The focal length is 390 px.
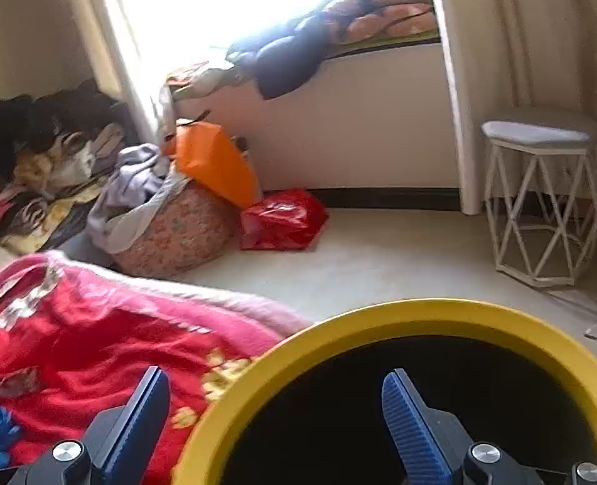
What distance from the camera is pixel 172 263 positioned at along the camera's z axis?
59.78 inches

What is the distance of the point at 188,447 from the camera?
205 mm

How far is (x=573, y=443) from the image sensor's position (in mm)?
169

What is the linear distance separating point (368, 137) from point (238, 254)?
70.7cm

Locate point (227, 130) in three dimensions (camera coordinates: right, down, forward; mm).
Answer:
(-327, -533, 1740)

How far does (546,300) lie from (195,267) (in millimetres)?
1311

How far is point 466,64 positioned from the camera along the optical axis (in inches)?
36.14

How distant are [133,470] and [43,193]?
188.0 centimetres

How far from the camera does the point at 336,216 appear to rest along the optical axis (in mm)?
1640

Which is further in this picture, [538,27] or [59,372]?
[538,27]

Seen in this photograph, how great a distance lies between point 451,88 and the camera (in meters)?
0.972

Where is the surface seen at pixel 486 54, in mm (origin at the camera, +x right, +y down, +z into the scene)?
(544, -552, 918)

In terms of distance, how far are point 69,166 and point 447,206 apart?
1665mm

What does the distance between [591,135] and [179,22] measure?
208.6 cm

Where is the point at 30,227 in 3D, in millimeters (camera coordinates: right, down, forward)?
(-1203, -96, 1433)

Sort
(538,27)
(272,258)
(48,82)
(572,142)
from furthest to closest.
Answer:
(48,82)
(272,258)
(538,27)
(572,142)

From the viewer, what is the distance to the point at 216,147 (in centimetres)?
152.1

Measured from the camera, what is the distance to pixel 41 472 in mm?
58

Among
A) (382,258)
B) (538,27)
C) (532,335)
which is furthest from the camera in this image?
(382,258)

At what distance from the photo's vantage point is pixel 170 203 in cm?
144.4

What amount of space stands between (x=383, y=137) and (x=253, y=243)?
2.215 feet

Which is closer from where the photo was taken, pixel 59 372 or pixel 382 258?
pixel 59 372

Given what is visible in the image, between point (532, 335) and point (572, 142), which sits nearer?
point (532, 335)
